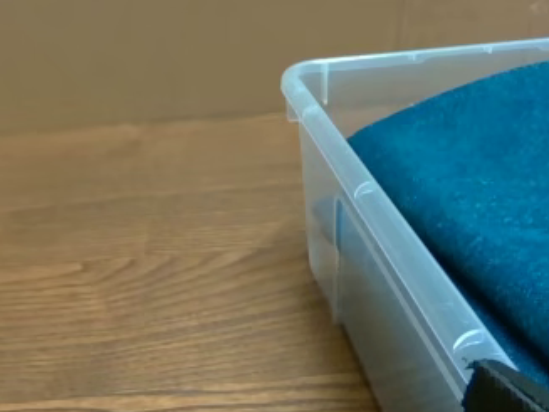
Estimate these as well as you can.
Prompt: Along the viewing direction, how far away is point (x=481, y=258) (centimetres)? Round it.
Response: I'd say 21 cm.

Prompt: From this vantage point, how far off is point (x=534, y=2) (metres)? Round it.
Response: Estimated at 0.61 m.

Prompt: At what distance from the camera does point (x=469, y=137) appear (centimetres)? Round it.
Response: I'd estimate 28 cm.

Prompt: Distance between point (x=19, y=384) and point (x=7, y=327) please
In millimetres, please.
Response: Close to 50 mm.

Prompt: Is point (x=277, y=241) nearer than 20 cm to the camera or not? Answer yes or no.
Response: no

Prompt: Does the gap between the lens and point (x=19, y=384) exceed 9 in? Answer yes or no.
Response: yes

